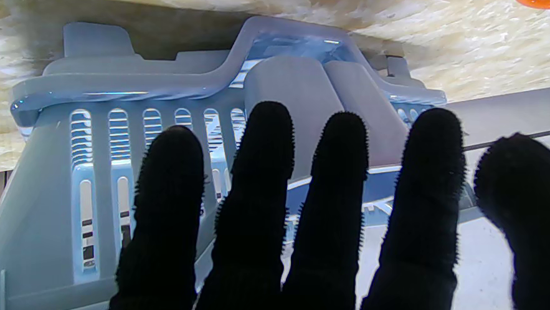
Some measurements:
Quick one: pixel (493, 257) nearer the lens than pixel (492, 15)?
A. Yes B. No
B.
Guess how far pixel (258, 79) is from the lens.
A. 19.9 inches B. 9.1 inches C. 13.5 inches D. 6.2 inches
B.
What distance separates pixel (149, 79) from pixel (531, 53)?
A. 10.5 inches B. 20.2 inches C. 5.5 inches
B.
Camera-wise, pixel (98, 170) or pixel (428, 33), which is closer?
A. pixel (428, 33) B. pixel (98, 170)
B.
